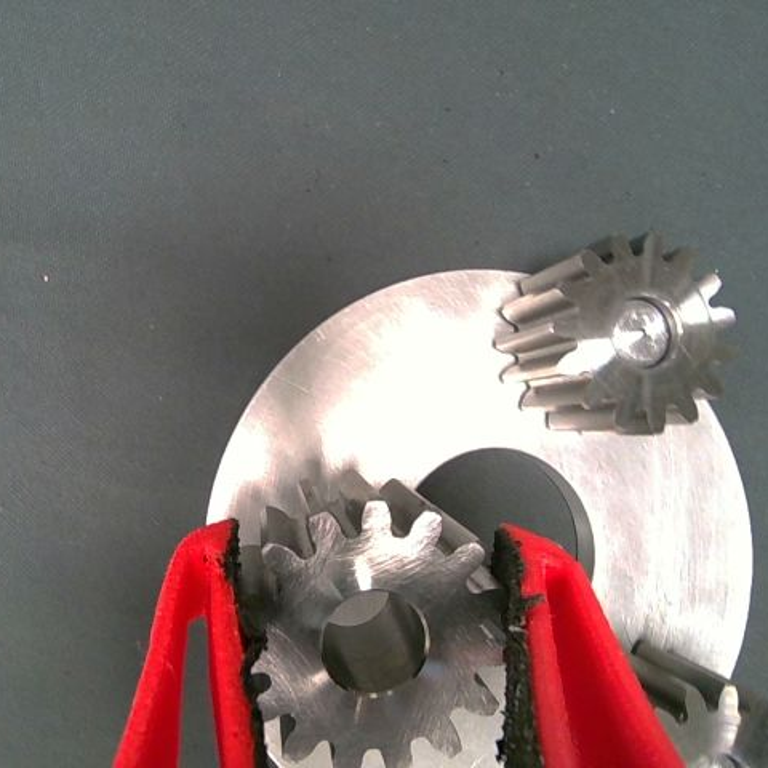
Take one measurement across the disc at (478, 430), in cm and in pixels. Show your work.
Actual size: about 12.1 cm
Endpoints: (273, 370), (748, 510)
Size in pixels = sqrt((748 - 273)^2 + (510 - 370)^2) = 495 px
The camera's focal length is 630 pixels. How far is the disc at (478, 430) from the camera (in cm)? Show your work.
Depth = focal length * actual size / size in pixels = 630 * 12.1 / 495 = 15.4 cm
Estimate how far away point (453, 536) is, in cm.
9.1
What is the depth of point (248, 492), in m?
0.14
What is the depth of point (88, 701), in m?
0.13
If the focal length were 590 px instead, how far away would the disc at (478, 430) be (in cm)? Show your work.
Depth = focal length * actual size / size in pixels = 590 * 12.1 / 495 = 14.4 cm
